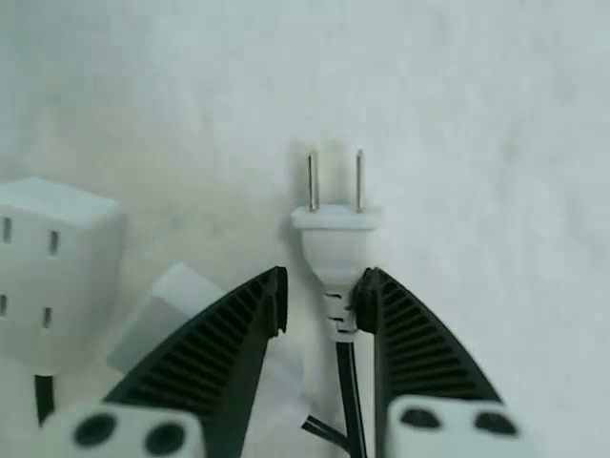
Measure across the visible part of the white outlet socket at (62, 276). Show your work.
Real span ≈ 5.8 cm
Edges: (62, 184), (62, 368)
Apparent span = 368 - 184 = 184 px
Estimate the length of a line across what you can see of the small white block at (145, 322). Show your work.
Real span ≈ 3.8 cm
Edges: (114, 348), (202, 277)
Apparent span = √((202 - 114)² + (348 - 277)²) = 113 px
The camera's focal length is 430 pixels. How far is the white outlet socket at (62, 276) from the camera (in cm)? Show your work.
Depth = focal length · real span / apparent span = 430 · 5.8 / 184 = 13.6 cm
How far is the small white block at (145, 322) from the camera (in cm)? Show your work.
Depth = focal length · real span / apparent span = 430 · 3.8 / 113 = 14.5 cm
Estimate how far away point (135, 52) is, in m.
0.120
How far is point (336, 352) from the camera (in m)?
0.133
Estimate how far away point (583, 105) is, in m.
0.114
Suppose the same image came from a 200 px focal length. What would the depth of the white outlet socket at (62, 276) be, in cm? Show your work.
Depth = focal length · real span / apparent span = 200 · 5.8 / 184 = 6.3 cm
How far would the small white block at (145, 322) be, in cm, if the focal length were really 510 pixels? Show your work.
Depth = focal length · real span / apparent span = 510 · 3.8 / 113 = 17.2 cm
